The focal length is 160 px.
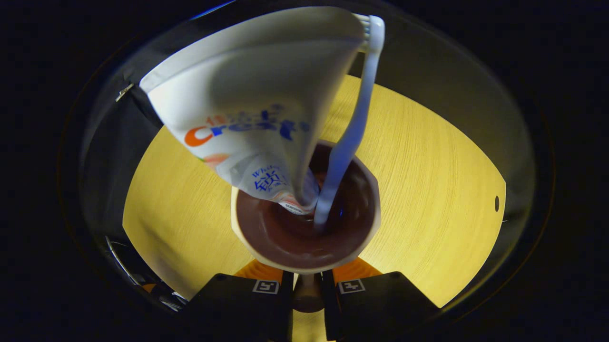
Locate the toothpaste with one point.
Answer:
[252,109]

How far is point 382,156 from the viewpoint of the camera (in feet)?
0.697

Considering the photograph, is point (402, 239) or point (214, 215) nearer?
point (402, 239)

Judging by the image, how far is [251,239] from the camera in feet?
0.233

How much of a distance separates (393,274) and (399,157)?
0.206 m

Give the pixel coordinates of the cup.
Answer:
[304, 228]

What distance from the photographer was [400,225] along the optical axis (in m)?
0.178

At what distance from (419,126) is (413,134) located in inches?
1.52

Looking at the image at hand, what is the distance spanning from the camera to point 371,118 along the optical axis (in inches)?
9.24

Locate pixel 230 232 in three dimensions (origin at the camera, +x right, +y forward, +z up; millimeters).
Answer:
(-113, 193, -98)

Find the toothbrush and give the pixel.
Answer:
[354,124]

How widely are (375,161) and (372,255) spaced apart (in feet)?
0.516

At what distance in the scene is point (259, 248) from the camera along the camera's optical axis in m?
0.070

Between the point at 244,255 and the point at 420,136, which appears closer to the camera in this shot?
the point at 244,255

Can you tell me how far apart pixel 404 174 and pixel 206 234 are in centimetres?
33.5

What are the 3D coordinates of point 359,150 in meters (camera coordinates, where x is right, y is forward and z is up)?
(0.082, 0.218, 0.042)

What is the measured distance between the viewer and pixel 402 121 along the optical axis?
0.230 m

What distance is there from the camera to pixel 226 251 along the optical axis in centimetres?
18.4

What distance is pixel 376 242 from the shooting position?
175 millimetres
